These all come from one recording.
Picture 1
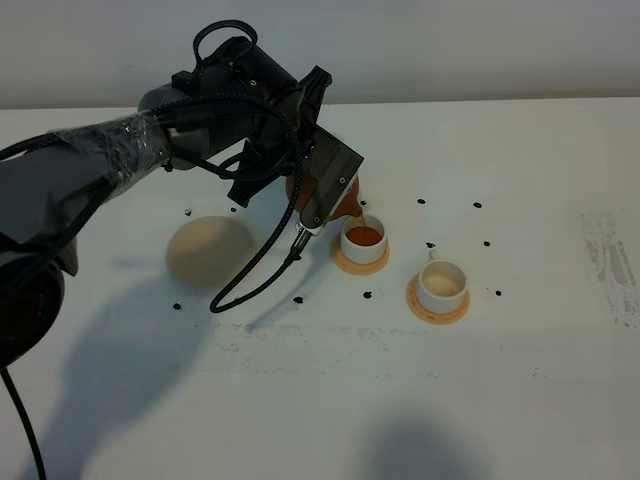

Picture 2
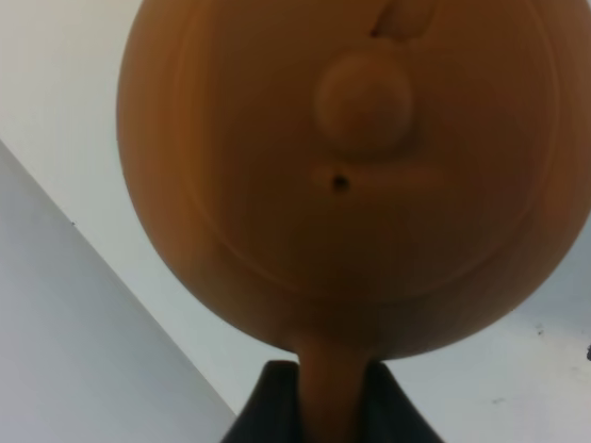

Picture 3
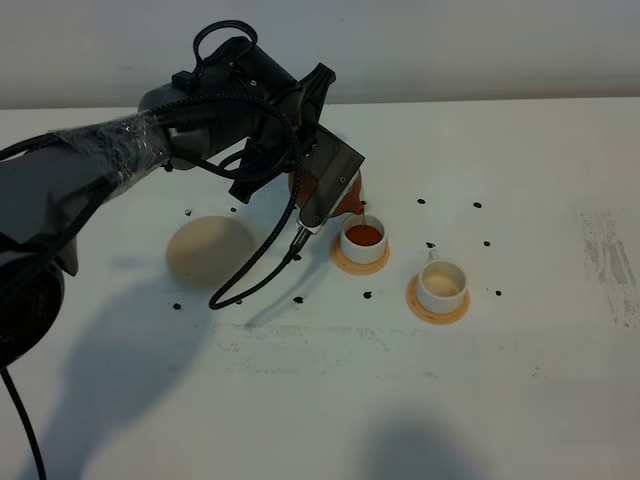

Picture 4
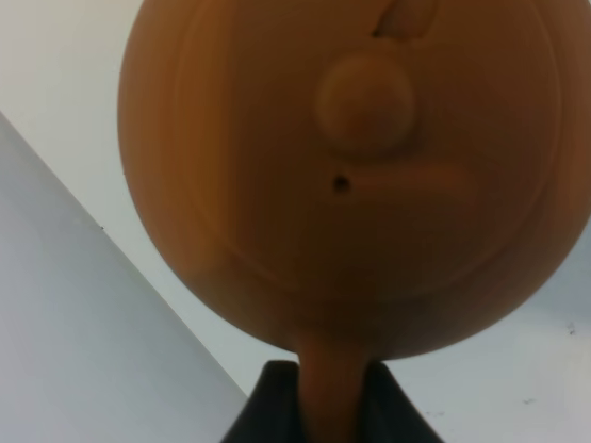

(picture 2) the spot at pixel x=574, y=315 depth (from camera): 210 mm
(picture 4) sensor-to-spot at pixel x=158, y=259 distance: 316 mm
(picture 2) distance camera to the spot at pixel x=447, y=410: 270 mm
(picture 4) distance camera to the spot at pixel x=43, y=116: 298 mm
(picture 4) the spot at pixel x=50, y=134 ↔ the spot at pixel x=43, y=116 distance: 9 mm
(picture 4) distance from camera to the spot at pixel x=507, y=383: 250 mm
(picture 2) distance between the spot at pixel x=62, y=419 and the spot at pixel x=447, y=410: 192 mm
